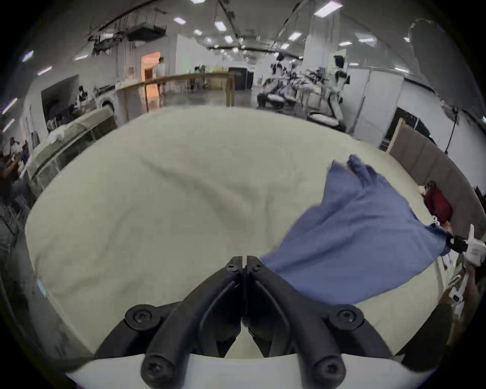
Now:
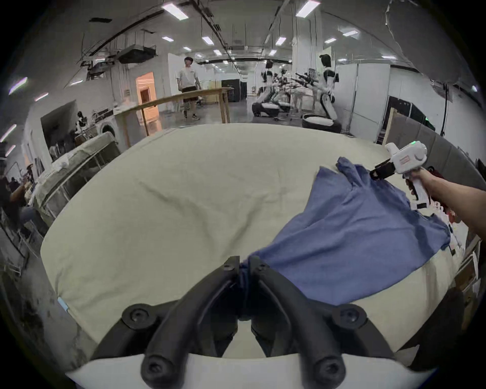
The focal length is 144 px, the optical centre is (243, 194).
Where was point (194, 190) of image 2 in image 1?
[200, 169]
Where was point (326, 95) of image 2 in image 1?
[335, 95]
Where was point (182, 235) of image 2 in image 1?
[186, 217]
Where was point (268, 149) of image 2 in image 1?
[279, 137]
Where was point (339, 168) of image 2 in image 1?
[350, 166]
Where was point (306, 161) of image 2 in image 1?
[317, 154]
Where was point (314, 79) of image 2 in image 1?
[325, 78]
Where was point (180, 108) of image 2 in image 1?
[183, 90]
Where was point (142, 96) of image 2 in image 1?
[145, 75]
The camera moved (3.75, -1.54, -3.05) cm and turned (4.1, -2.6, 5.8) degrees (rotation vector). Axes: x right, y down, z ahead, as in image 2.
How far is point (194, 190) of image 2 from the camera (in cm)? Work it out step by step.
In image 1: (200, 169)
Lens distortion: small
Corrected for the turn = (200, 169) rotated by (-4.1, 2.6, -5.8) degrees = (206, 184)
Shift in x = 206 − 194 = 12 px
Pixels from centre = 206 − 243 = -37 px
Depth = (focal length × move right − pixels from centre × move ahead) / shift = (144 × 3.75 − (-37) × (-3.05)) / 12 = (540 − 112.85) / 12 = 427.15 / 12 = 35.6 cm
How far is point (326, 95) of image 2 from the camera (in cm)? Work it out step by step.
In image 1: (335, 95)
Lens distortion: too large to triangulate
Estimated depth ≈ 178.0 cm
